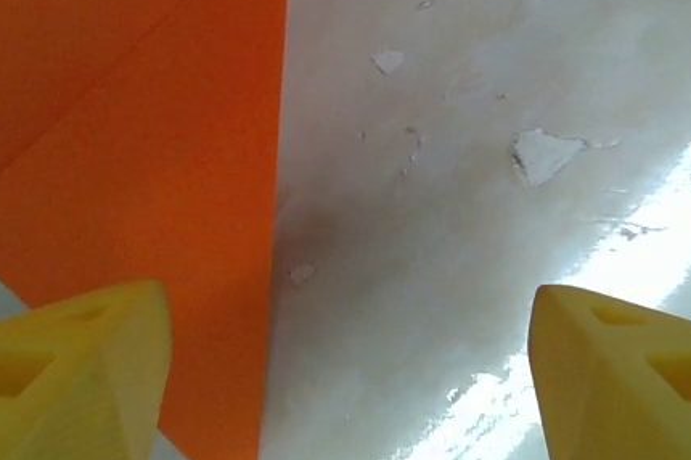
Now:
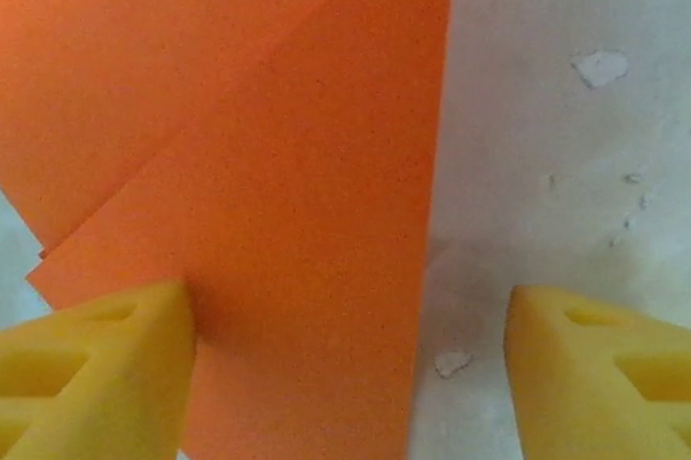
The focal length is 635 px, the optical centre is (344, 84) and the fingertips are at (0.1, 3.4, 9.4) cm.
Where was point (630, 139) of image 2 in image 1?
[409, 104]
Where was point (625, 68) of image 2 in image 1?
[403, 60]
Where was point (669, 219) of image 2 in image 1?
[435, 153]
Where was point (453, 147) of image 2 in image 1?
[297, 118]
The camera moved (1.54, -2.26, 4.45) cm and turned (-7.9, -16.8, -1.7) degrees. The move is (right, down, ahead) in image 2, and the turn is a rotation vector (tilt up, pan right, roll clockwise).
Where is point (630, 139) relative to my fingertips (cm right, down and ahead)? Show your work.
In image 1: (409, 104)
Lens distortion: small
With the camera's turn undone = (409, 104) rotated by (7.9, 16.8, 1.7) degrees = (611, 19)
Parallax in y = 19 - 139 = -120 px
Pixels from centre = 19 - 84 = -65 px
Depth = (focal length * move down - pixels from centre * move ahead) / parallax = (635 * (-2.26) - (-65) * 4.45) / (-120) = (-1435.1 - (-289.25)) / (-120) = -1145.85 / (-120) = 9.5 cm
Right of the camera = (x - centre x) * depth / focal length = (630 - 344) * 9.5 / 635 = 4.3 cm
Down from the camera = (y - centre y) * depth / focal length = (139 - 84) * 9.5 / 635 = 0.8 cm
From the fingertips = (right, down, depth) - fingertips = (4.3, 0.8, 9.5) - (0.1, 3.4, 9.4) = (4.2, -2.6, 0.1) cm
Is that point where the fingertips would close? no
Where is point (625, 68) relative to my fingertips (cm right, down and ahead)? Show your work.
In image 1: (403, 60)
Lens distortion: small
With the camera's turn undone = (403, 60) rotated by (7.9, 16.8, 1.7) degrees = (607, -30)
Parallax in y = -30 - 68 = -98 px
Pixels from centre = -30 - 84 = -114 px
Depth = (focal length * move down - pixels from centre * move ahead) / parallax = (635 * (-2.26) - (-114) * 4.45) / (-98) = (-1435.1 - (-507.3)) / (-98) = -927.8 / (-98) = 9.5 cm
Right of the camera = (x - centre x) * depth / focal length = (625 - 344) * 9.5 / 635 = 4.2 cm
Down from the camera = (y - centre y) * depth / focal length = (68 - 84) * 9.5 / 635 = -0.2 cm
From the fingertips = (right, down, depth) - fingertips = (4.2, -0.2, 9.5) - (0.1, 3.4, 9.4) = (4.1, -3.6, 0.1) cm
Is that point where the fingertips would close? no
